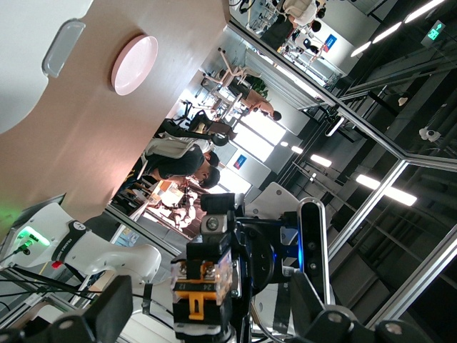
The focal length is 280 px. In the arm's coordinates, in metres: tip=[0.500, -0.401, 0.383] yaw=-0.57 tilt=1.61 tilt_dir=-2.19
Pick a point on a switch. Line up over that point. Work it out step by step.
Switch: at (208, 289)
Going straight down, the gripper lands at: (213, 279)
Offset right in the image ≈ -0.007 m
Offset up in the image ≈ 0.002 m
Image right, in the arm's axes = (cos(yaw), sin(yaw)) = (cos(-0.57), sin(-0.57)) = (0.842, -0.540)
Image up, in the arm's axes = (-sin(yaw), cos(yaw)) = (0.540, 0.842)
Move = offset right · image right + offset up · image up = -0.007 · (0.842, -0.540) + 0.002 · (0.540, 0.842) = (-0.005, 0.005) m
New position = tip + move = (0.500, -0.401) + (-0.005, 0.005) = (0.495, -0.396) m
Length of the move = √((-0.005)² + 0.005²) = 0.007 m
Lined up before the move (within 0.02 m)? 0.007 < 0.02, so yes
